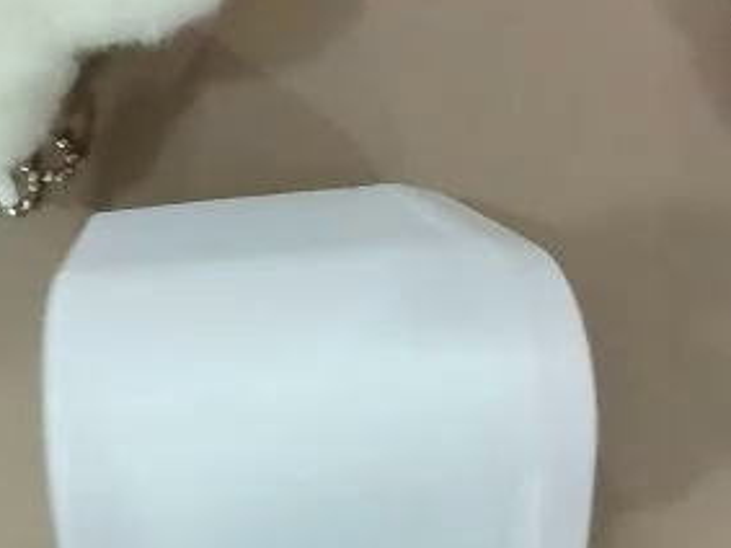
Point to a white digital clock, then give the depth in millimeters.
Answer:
(313, 515), 72 millimeters

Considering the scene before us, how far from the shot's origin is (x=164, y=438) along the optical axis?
0.230 feet

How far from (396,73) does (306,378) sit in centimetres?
7.6

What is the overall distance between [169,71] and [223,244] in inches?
2.46

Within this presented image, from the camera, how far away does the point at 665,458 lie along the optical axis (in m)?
0.15

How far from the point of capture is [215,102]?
13.7 centimetres

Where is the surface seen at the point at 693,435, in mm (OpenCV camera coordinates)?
(57, 27, 154)

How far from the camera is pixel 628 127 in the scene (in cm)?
14.1

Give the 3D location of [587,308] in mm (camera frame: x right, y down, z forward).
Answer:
(36, 5, 147)

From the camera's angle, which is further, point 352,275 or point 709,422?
point 709,422

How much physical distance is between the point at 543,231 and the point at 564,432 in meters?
0.07

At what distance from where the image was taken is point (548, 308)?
0.250 feet

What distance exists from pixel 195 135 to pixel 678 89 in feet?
0.24

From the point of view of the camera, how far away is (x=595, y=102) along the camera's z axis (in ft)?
0.46

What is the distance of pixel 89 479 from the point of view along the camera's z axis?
0.230 ft

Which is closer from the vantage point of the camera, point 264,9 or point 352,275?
point 352,275

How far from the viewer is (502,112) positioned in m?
0.14
